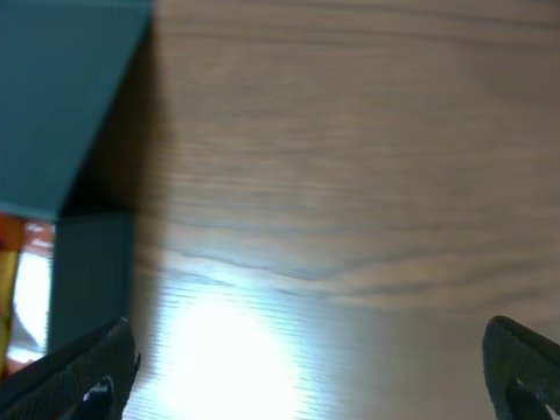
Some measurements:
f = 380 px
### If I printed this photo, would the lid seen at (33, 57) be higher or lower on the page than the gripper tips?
Higher.

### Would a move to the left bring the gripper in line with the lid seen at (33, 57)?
Yes.

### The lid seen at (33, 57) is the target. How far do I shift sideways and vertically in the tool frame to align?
Left by 0.206 m / up by 0.057 m.

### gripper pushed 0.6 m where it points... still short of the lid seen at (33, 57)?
No.

